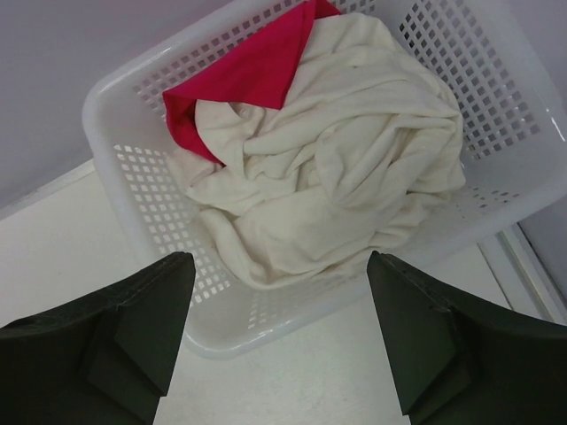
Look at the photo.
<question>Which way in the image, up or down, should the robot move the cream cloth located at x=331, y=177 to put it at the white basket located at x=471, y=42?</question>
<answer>Up.</answer>
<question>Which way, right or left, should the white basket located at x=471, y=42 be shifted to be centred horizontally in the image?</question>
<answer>Left.</answer>
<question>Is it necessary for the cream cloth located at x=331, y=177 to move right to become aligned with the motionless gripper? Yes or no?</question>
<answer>No.</answer>
